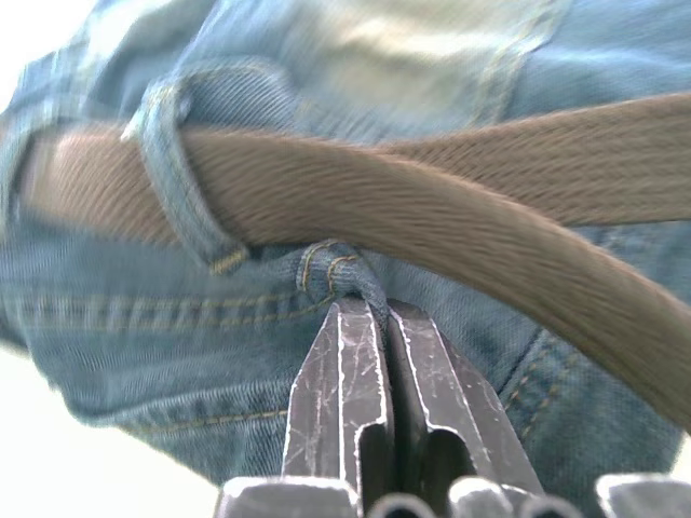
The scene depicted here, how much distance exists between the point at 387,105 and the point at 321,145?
0.07m

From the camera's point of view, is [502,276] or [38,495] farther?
[38,495]

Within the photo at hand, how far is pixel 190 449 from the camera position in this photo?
108mm

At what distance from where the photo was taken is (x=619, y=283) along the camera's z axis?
0.235ft

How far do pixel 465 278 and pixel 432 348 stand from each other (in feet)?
0.07

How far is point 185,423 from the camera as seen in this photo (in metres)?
0.11

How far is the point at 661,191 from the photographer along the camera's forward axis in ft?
0.31

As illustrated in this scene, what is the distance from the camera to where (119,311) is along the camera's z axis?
0.421ft

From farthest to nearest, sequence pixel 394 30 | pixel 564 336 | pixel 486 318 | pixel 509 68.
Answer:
pixel 394 30
pixel 509 68
pixel 486 318
pixel 564 336

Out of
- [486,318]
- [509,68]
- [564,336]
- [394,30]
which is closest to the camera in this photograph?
[564,336]

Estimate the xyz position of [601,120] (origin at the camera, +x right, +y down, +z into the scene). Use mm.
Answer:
(59, -31, 97)

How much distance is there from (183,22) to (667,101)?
0.597 feet

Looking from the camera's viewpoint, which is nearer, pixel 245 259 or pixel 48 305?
pixel 245 259

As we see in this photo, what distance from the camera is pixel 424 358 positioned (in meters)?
0.07

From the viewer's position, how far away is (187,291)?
12.0 cm

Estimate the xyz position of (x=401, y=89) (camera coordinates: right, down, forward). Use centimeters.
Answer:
(2.0, -6.0, 15.2)

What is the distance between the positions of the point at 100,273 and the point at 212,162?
6.1 cm

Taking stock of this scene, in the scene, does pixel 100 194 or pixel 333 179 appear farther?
pixel 100 194

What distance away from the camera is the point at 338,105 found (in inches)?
6.04

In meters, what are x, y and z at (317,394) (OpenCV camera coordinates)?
(-0.004, 0.020, 0.062)

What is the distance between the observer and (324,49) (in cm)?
16.6

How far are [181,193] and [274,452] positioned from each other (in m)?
0.07

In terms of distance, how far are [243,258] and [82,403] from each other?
2.95 inches
